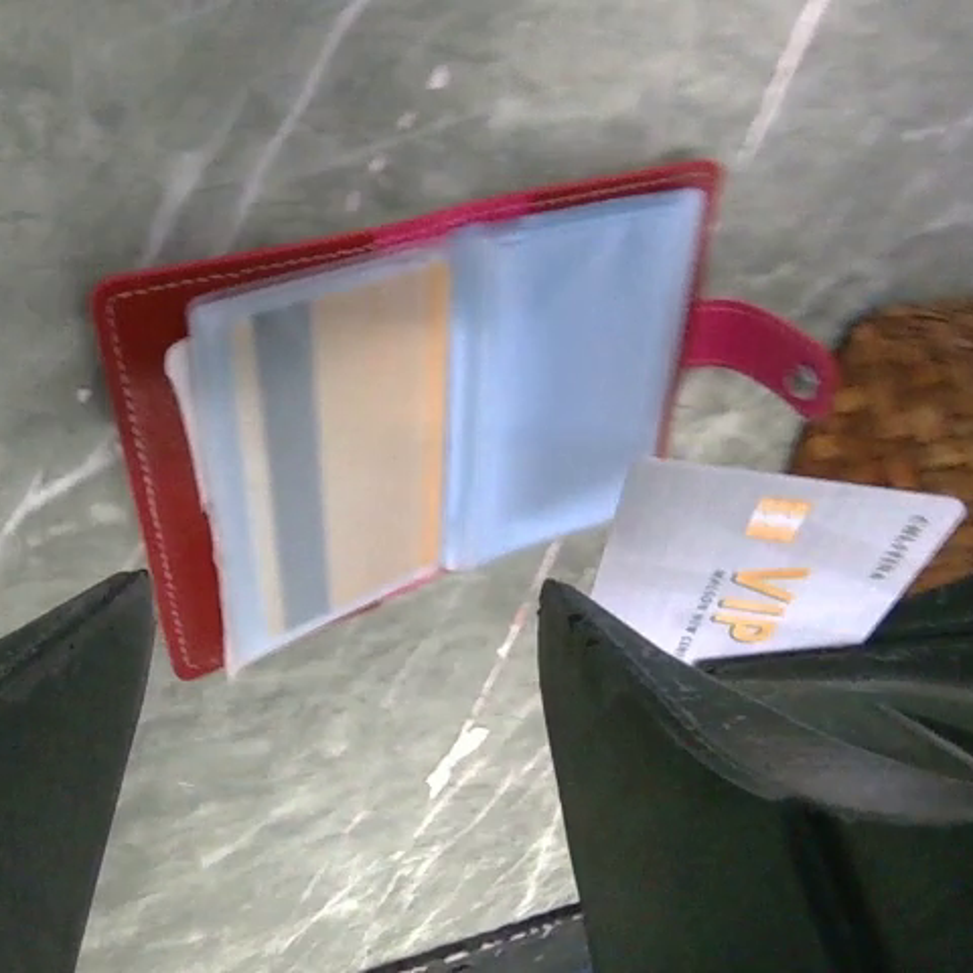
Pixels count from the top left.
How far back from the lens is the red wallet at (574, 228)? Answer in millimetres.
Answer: It's about 199 mm away.
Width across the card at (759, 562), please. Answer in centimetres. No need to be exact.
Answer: It's about 5 cm across.
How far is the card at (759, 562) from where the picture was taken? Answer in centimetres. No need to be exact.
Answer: That's 17 cm.
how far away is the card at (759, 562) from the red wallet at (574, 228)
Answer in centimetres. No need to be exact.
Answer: It's about 9 cm.
